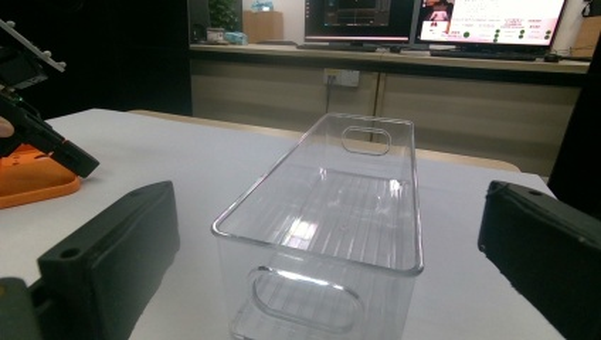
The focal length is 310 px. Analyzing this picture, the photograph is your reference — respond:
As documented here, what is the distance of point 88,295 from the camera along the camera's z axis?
5.6cm

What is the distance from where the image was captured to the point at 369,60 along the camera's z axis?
110.8 centimetres

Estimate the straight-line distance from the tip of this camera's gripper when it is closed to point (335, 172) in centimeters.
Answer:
27.5

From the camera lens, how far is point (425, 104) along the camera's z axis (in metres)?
1.460

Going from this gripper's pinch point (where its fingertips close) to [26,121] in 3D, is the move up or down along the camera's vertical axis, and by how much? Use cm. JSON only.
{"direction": "up", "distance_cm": 5.2}

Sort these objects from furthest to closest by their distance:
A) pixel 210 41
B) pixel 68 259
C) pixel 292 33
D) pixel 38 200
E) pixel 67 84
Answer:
pixel 292 33, pixel 210 41, pixel 67 84, pixel 38 200, pixel 68 259

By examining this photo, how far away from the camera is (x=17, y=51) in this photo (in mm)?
284

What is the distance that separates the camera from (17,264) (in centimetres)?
22.6

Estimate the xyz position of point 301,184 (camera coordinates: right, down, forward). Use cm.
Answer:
(0.1, 1.5, 30.0)

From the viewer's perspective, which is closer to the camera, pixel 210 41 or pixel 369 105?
pixel 369 105

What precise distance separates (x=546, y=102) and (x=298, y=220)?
1.499 metres

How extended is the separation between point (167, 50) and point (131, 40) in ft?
0.715

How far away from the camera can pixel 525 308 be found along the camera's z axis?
7.98 inches

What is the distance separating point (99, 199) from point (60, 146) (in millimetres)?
69

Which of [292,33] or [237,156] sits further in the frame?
[292,33]

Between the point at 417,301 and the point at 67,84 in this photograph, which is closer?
the point at 417,301

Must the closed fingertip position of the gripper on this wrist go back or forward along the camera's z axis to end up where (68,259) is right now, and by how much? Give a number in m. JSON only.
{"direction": "back", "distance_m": 0.059}

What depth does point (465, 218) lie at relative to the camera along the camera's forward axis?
30.2 cm

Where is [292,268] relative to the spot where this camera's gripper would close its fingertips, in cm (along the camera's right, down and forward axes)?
(-1.2, 3.9, 2.8)

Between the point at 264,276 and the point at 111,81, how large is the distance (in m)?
1.659

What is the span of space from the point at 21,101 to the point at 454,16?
69.79 inches

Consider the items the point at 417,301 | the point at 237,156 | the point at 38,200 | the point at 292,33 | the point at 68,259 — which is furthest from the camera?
the point at 292,33

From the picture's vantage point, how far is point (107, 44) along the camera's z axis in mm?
1404

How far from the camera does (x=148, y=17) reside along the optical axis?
1.348 metres

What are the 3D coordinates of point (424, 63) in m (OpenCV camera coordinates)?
(0.434, -0.371, 1.070)

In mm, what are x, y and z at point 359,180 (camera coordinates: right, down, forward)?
(71, 14, 367)

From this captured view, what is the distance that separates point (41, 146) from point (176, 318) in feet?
0.800
